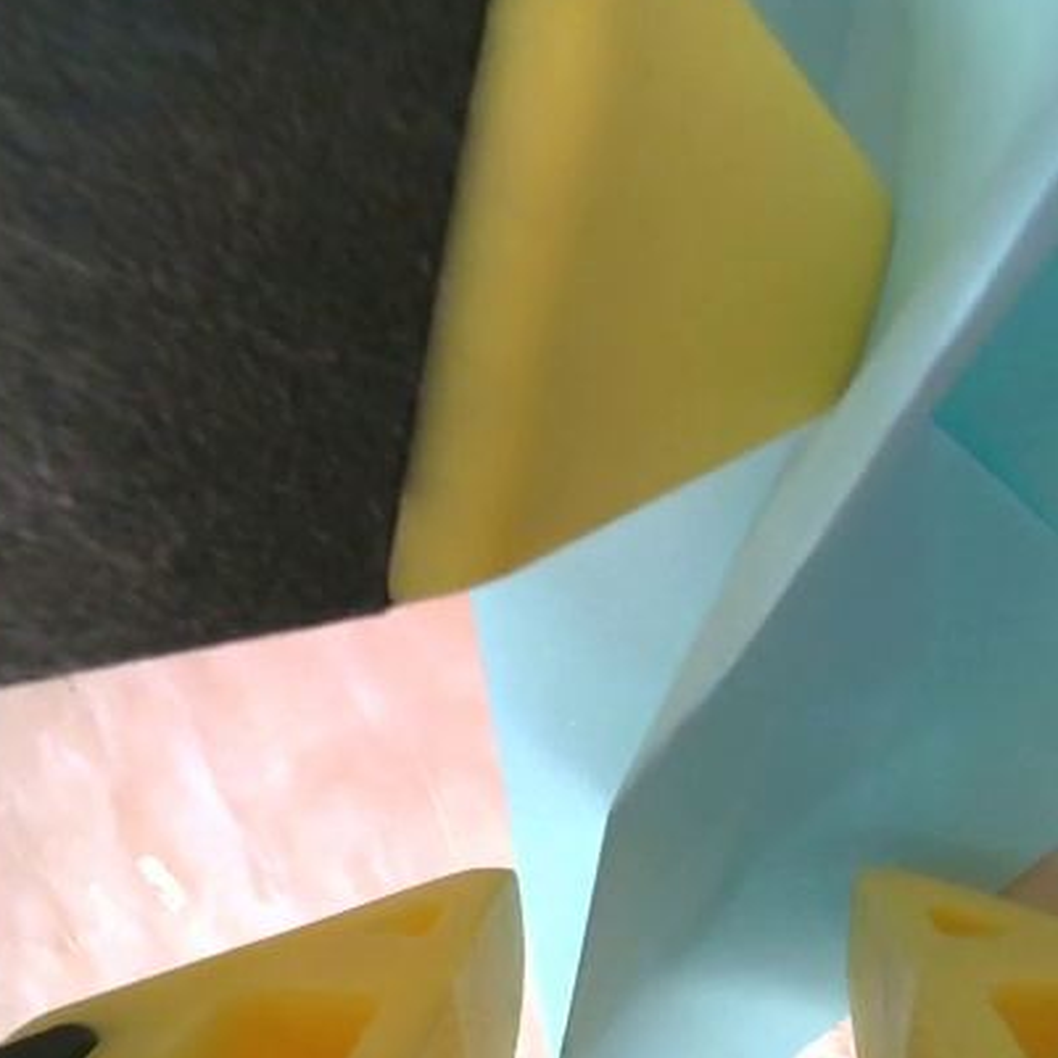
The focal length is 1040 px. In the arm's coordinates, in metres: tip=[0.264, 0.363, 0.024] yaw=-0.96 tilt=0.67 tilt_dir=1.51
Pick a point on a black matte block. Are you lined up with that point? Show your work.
Black matte block: at (149, 117)
Where the gripper would land, going straight down: (759, 868)
Error right in the image ~ 0.015 m, ignoring height (the point only appears left of the landing spot because of the viewpoint)
Error up in the image ~ 0.052 m
Image right, in the arm's axes = (cos(yaw), sin(yaw)) = (cos(-0.96), sin(-0.96)) = (0.574, -0.819)
Image up, in the arm's axes = (-sin(yaw), cos(yaw)) = (0.819, 0.574)
Move = error right * image right + error up * image up = 0.015 * (0.574, -0.819) + 0.052 * (0.819, 0.574) = (0.051, 0.018) m
Target = tip + move = (0.264, 0.363) + (0.051, 0.018) = (0.315, 0.381) m
Length of the move = sqrt(0.051**2 + 0.018**2) = 0.054 m
Lined up (within 0.02 m)? 0.054 >= 0.02, so no
